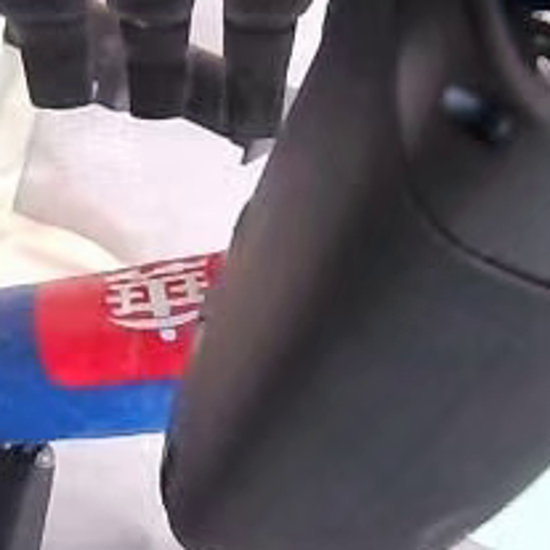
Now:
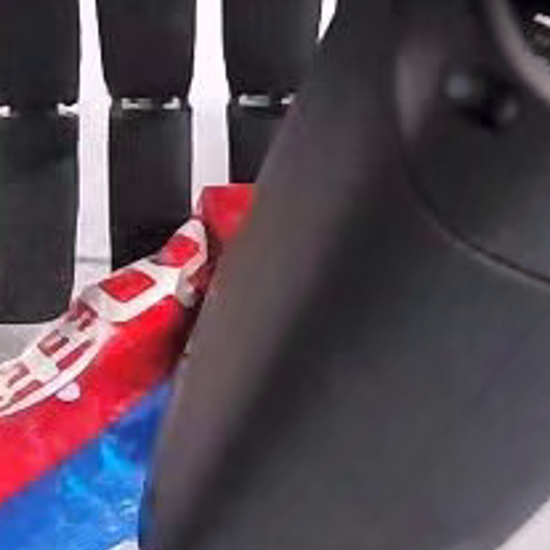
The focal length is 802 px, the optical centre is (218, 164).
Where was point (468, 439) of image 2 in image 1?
moved
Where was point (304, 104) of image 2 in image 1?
moved
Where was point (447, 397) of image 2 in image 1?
on the gripper
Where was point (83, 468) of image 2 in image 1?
moved
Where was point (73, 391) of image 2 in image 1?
moved
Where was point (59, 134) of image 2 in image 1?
moved
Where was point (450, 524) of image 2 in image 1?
moved
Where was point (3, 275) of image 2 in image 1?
moved
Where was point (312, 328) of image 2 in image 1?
on the gripper
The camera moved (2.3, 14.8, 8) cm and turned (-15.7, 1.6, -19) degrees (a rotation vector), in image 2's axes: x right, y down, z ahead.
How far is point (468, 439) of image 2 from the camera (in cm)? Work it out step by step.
Match in image 1: it moved, so can't triangulate
Depth ≈ 9.7 cm
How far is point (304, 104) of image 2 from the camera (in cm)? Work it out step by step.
Match in image 1: it moved, so can't triangulate
Depth ≈ 14.4 cm
